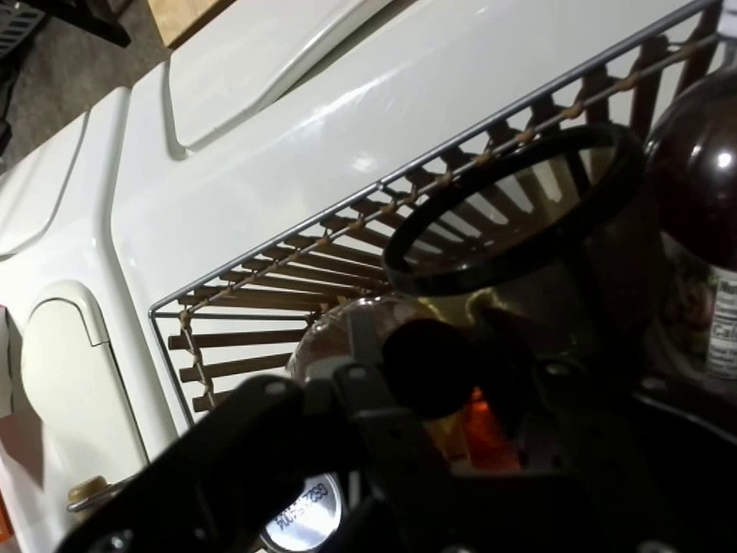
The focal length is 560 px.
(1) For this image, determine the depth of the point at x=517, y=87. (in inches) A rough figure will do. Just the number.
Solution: 12
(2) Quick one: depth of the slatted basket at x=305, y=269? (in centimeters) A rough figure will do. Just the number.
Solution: 30
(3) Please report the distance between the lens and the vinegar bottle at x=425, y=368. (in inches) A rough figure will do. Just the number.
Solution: 6
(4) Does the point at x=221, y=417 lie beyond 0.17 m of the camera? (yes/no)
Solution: no
